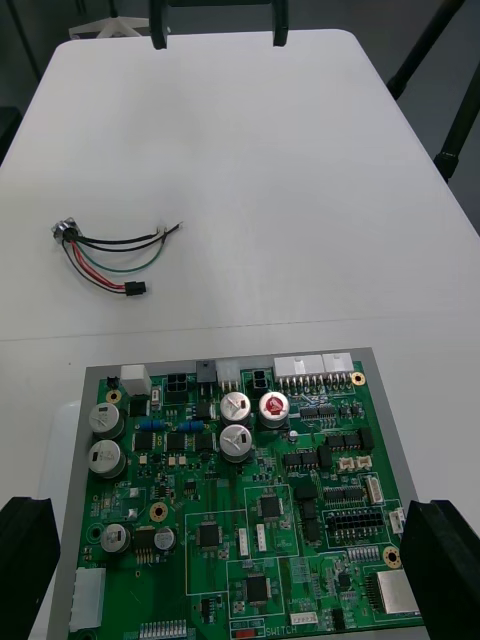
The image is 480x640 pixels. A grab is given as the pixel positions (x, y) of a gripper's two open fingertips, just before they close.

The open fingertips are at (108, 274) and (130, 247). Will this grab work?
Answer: No

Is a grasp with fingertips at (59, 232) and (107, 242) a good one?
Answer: No

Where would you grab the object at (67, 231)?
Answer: [[71, 256], [93, 234]]

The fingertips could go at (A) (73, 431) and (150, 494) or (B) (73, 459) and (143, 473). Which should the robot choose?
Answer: B

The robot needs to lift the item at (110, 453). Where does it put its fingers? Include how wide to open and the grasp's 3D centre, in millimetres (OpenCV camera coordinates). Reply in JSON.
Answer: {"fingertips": [[79, 463], [141, 459]], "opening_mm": 36, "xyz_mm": [-71, 81, 224]}

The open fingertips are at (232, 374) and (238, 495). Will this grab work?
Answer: Yes

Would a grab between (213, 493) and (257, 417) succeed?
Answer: No

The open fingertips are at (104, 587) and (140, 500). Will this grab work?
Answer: Yes

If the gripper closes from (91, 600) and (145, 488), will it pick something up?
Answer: Yes

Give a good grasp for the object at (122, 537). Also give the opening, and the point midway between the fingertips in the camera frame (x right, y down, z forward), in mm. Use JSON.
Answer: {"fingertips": [[107, 581], [138, 505]], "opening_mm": 37, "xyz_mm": [-57, 114, 202]}

